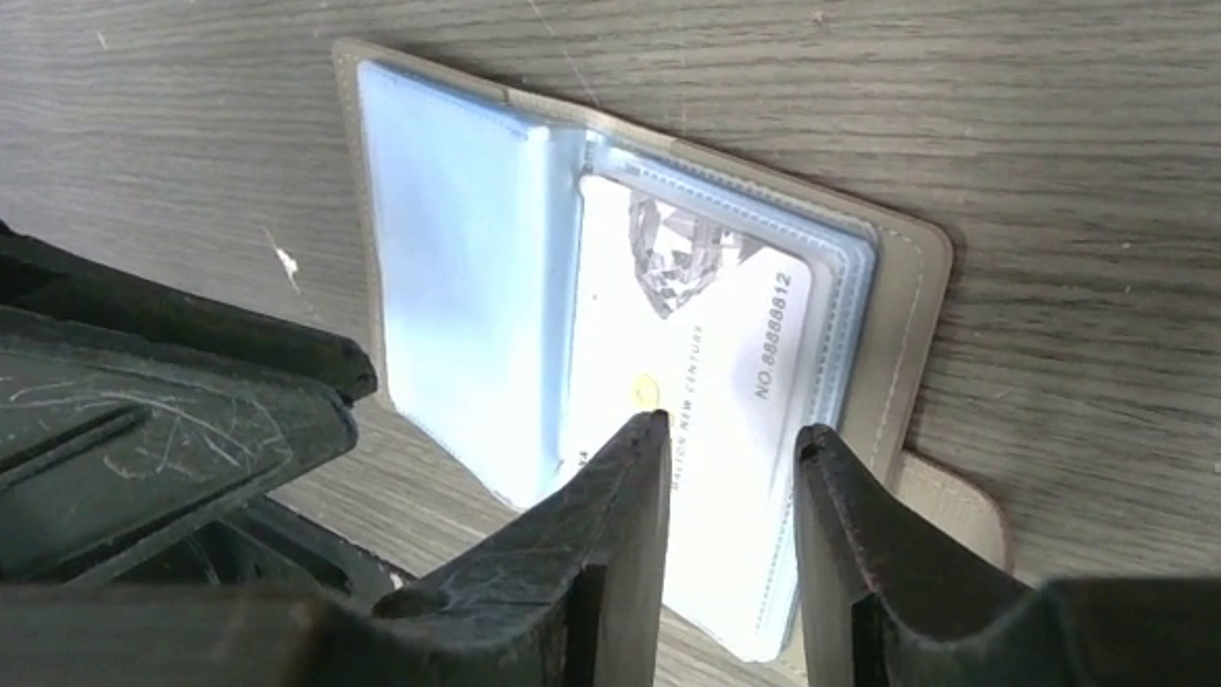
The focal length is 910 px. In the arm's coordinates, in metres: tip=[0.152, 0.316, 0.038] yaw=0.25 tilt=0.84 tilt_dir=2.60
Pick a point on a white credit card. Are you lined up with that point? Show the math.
White credit card: at (693, 335)
Spot straight below the gripper: (791, 410)
Offset right in the image ≈ -0.022 m
Offset up in the image ≈ 0.010 m
Image right, in the arm's axes = (cos(yaw), sin(yaw)) = (cos(0.25), sin(0.25)) = (0.969, 0.247)
Image up, in the arm's axes = (-sin(yaw), cos(yaw)) = (-0.247, 0.969)
Move = offset right × image right + offset up × image up = -0.022 × (0.969, 0.247) + 0.010 × (-0.247, 0.969) = (-0.024, 0.004) m
Target = tip + move = (0.152, 0.316) + (-0.024, 0.004) = (0.128, 0.320) m
Length of the move = √((-0.024)² + 0.004²) = 0.024 m
Lined up (within 0.02 m)? 0.024 ≥ 0.02, so no
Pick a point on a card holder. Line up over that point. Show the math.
Card holder: at (577, 239)
Spot straight below the gripper: (791, 410)
Offset right in the image ≈ -0.054 m
Offset up in the image ≈ 0.024 m
Image right, in the arm's axes = (cos(yaw), sin(yaw)) = (cos(0.25), sin(0.25)) = (0.969, 0.247)
Image up, in the arm's axes = (-sin(yaw), cos(yaw)) = (-0.247, 0.969)
Move = offset right × image right + offset up × image up = -0.054 × (0.969, 0.247) + 0.024 × (-0.247, 0.969) = (-0.058, 0.010) m
Target = tip + move = (0.152, 0.316) + (-0.058, 0.010) = (0.094, 0.326) m
Length of the move = √((-0.058)² + 0.010²) = 0.059 m
Lined up before moving (within 0.02 m)? 0.059 ≥ 0.02, so no
